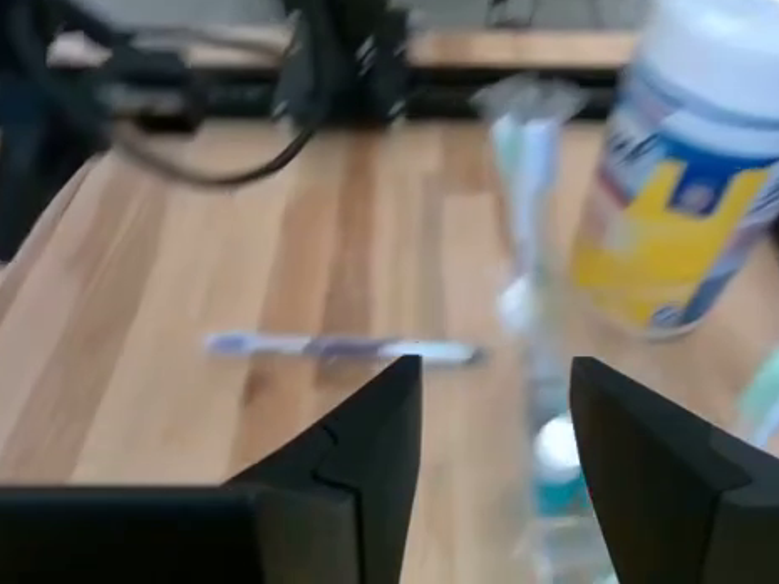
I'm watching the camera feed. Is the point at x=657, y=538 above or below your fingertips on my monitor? below
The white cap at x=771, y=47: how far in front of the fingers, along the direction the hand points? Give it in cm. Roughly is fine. 15 cm
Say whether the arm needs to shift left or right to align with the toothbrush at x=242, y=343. left
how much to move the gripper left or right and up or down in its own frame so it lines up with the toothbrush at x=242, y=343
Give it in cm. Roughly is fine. 15 cm left, 11 cm down
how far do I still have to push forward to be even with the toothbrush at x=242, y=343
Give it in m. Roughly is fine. 0.23 m
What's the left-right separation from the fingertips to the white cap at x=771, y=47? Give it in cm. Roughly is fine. 13 cm right
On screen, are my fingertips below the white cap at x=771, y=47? yes
